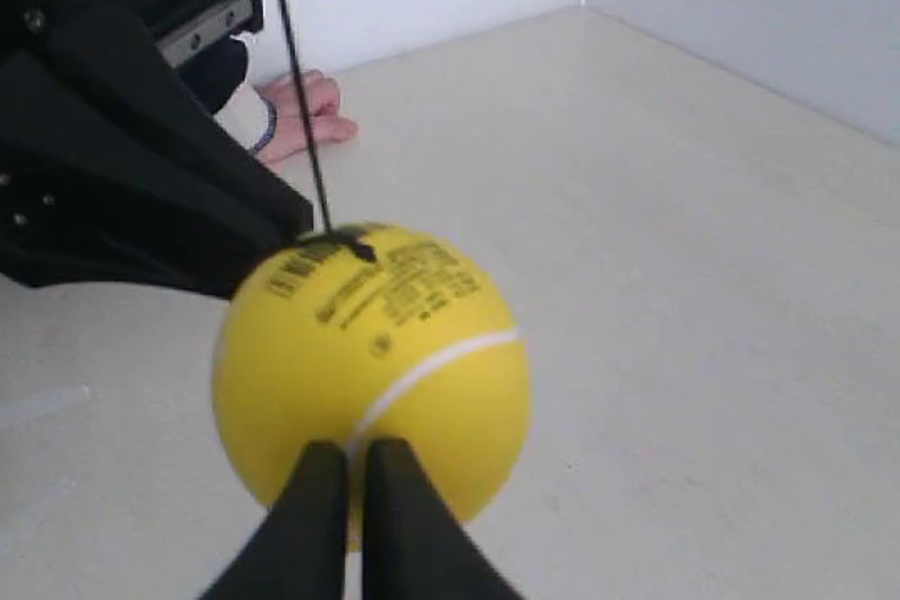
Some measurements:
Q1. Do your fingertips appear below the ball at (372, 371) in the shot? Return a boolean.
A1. true

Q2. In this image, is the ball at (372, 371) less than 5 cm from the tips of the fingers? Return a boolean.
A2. true

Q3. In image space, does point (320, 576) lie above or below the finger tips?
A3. below

